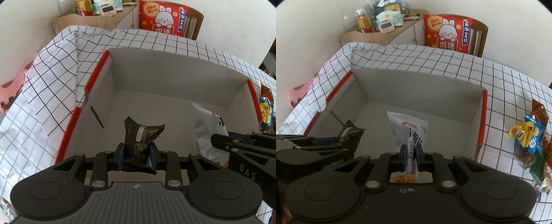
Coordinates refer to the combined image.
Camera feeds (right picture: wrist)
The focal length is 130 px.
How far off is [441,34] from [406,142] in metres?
0.889

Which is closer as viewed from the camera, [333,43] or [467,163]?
[467,163]

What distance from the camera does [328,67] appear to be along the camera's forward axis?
17.71 inches

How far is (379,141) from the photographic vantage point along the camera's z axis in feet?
0.870

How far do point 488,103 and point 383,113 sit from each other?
0.858ft

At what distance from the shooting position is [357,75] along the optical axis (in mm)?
262

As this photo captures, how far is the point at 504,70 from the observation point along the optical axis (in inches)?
13.33

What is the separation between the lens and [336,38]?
54.0cm

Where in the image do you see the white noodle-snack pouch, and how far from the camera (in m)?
(408, 131), 0.144 m

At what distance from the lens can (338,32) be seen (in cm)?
53.0

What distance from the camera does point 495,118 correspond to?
0.840ft

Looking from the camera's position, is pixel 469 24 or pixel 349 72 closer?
pixel 349 72

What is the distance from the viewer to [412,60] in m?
0.414

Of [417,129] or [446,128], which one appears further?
[446,128]

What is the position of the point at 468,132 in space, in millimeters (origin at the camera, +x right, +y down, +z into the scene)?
(117, 31, 246)

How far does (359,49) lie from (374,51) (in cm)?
9.3

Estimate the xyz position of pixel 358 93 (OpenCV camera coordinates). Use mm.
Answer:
(-131, -60, 293)

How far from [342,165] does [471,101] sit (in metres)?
0.206
